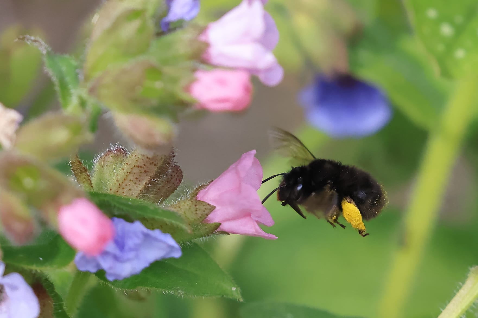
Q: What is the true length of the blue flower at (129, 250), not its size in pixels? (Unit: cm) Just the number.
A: 1.2
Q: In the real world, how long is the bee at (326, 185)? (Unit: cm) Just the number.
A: 2.0
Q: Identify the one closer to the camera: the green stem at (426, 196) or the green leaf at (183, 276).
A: green leaf
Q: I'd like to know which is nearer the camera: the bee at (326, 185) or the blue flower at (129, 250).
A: blue flower
